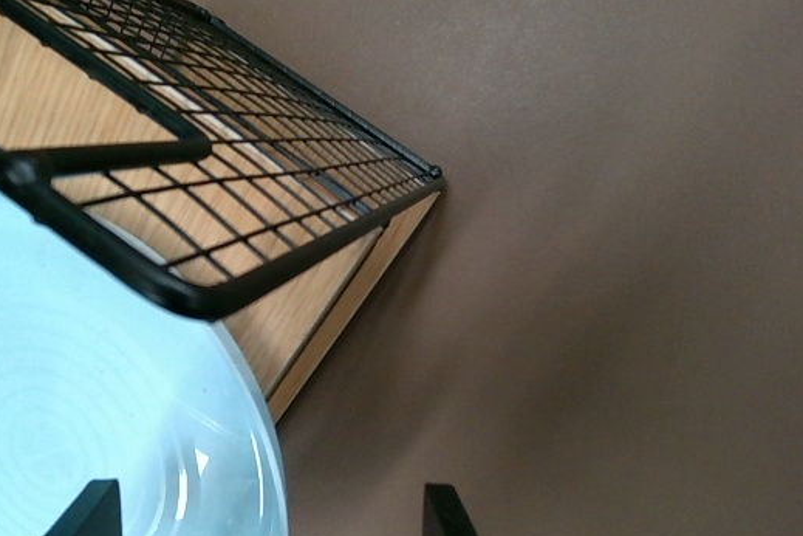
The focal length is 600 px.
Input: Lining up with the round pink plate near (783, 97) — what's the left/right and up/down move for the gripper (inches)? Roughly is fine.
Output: Not in view.
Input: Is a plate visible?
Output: Yep.
